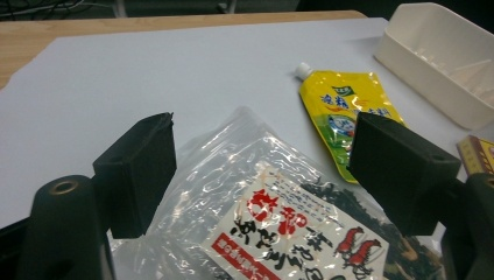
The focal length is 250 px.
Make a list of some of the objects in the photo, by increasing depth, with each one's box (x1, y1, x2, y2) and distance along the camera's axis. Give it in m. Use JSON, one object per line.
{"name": "clear plastic food bag", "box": [112, 108, 442, 280], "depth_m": 0.209}
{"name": "small yellow box", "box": [457, 135, 494, 175], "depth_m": 0.324}
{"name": "yellow spout pouch", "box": [296, 63, 404, 183], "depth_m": 0.348}
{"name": "white plastic bin", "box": [374, 4, 494, 130], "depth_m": 0.481}

